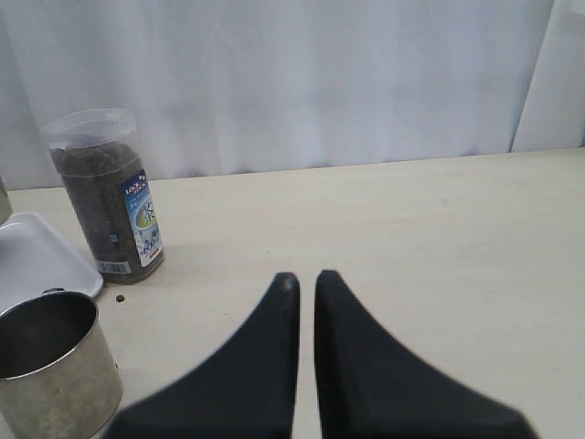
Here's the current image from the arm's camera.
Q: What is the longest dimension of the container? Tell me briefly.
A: At its longest, the container measures roughly 18.3 centimetres.
